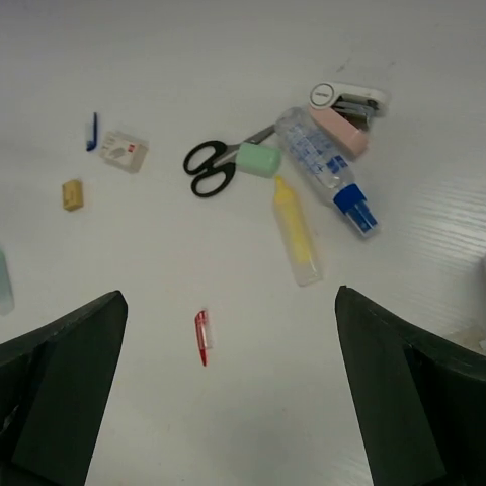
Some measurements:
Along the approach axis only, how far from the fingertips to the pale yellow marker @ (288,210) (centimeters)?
~16.8 centimeters
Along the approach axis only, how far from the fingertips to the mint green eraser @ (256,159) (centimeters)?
~21.6 centimeters
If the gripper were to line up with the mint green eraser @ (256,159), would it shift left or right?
right
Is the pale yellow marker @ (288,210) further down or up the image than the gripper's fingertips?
up
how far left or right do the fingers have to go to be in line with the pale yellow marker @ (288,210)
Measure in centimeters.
4.5 centimeters to the right
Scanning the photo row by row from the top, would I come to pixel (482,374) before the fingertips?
no
